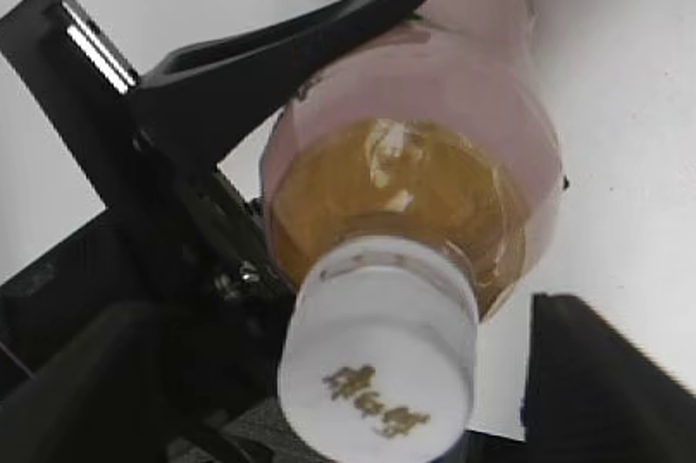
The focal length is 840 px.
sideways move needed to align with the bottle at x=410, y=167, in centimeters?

1.5 cm right

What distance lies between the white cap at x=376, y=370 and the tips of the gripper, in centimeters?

roughly 1.7 cm

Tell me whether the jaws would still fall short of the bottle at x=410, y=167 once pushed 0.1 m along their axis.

no

